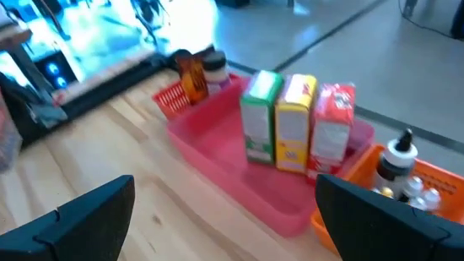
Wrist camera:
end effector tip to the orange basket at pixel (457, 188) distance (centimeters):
33.5
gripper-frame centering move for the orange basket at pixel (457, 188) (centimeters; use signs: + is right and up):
(27.1, -9.9)
